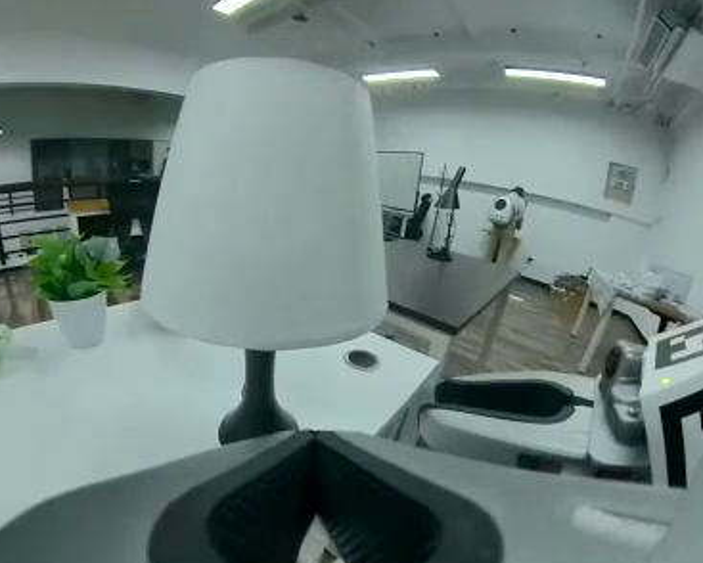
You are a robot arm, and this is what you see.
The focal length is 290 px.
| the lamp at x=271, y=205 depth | 15.2 cm. |
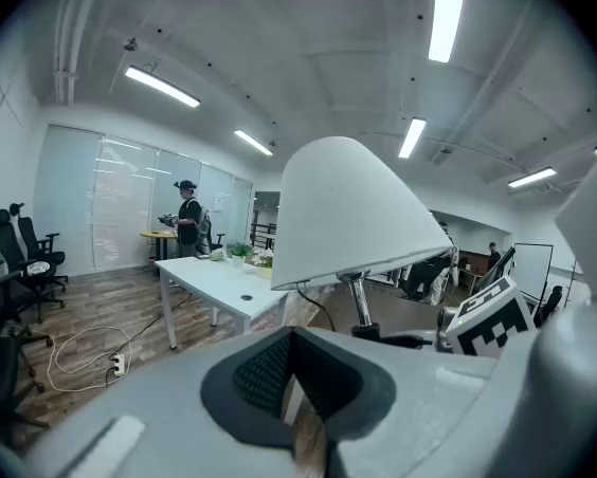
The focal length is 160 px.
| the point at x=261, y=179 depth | 494.0 cm. |
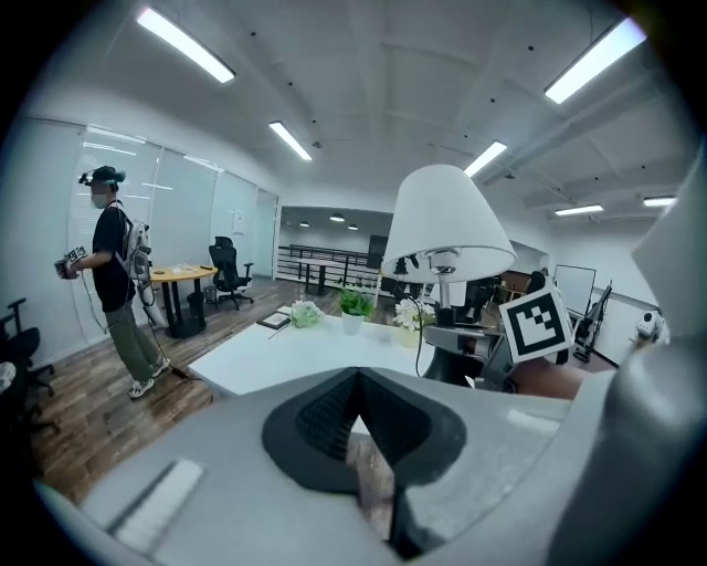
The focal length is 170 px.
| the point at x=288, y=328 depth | 66.9 cm. |
